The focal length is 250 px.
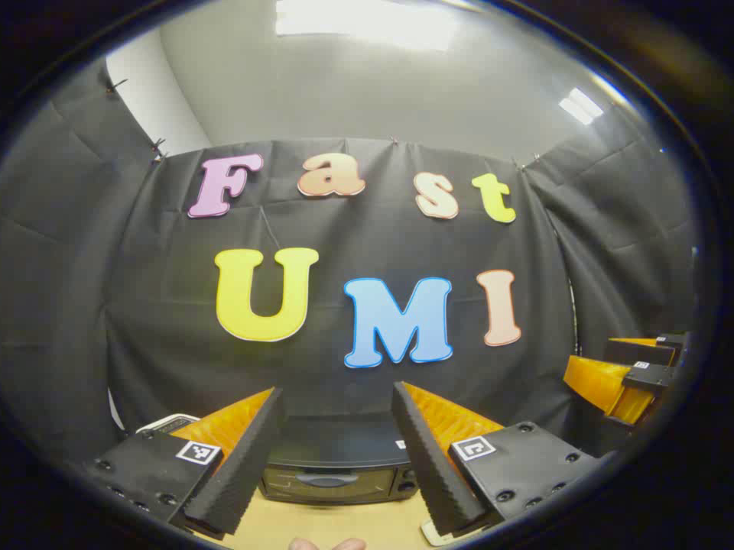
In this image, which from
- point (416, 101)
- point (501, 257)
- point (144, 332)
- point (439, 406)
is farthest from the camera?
point (416, 101)

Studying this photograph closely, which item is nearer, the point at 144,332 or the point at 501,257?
the point at 144,332

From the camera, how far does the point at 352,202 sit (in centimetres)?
86.3

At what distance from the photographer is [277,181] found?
877 mm

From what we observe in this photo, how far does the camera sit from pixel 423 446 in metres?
0.076

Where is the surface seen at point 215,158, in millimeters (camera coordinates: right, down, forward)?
(-698, -649, 876)

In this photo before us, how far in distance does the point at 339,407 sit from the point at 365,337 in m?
0.277

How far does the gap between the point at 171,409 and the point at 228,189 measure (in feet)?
3.403

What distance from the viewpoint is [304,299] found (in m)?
0.725

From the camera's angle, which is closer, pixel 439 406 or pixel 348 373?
pixel 439 406

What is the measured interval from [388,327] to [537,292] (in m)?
0.640

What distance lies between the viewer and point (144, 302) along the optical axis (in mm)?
609

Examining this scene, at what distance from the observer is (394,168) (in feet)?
3.070

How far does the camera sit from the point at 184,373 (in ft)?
1.937

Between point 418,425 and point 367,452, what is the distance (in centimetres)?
45.2

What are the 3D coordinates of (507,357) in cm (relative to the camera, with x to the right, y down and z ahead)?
(54.5, 34.2, 77.0)

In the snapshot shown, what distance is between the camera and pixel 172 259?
69.9 centimetres

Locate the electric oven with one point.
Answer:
(338,470)
